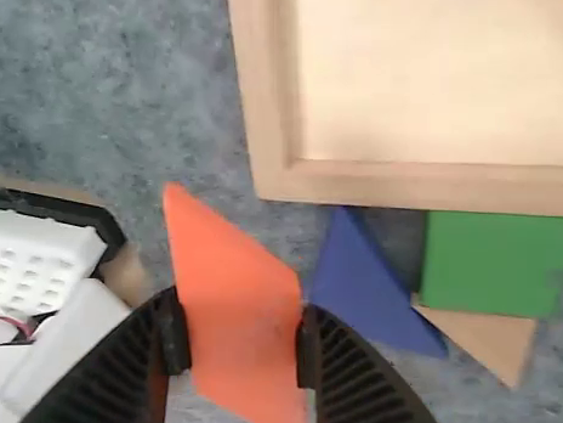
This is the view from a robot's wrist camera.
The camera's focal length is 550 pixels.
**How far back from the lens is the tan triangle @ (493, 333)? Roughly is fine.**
17 cm

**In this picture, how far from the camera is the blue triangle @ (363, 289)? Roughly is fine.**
17 cm

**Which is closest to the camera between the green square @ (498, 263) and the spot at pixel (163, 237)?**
the green square @ (498, 263)

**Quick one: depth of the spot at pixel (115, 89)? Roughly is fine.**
16 cm

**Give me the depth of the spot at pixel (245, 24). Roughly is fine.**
14 cm

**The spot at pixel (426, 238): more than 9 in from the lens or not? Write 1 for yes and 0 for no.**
0

